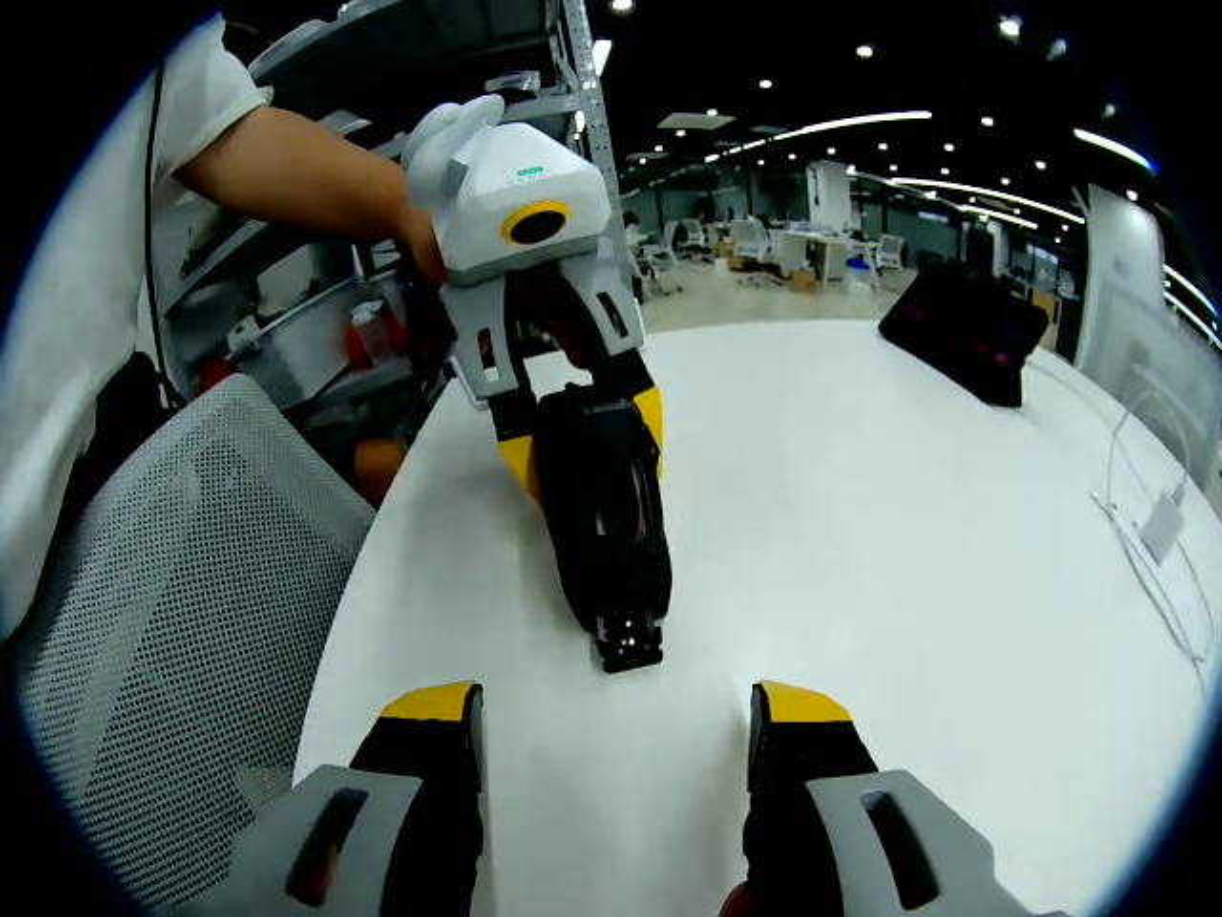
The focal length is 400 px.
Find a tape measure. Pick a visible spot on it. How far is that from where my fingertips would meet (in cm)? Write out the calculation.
Where the fingertips would meet: pixel (629, 669), depth ≈ 12.5 cm
Tape measure: pixel (604, 516), depth ≈ 15.4 cm
Forward = object depth - fingertip depth = 15.4 - 12.5 = 2.9 cm
Right of the fingertips ≈ -0.9 cm
Down from the fingertips ≈ -5.0 cm
Straight-line distance = sqrt(forward^2 + right^2 + down^2) = sqrt(2.9^2 + (-0.9)^2 + (-5.0)^2) = 5.8 cm
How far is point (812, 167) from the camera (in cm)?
359.0
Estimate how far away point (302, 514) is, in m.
0.224
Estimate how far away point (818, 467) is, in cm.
22.9
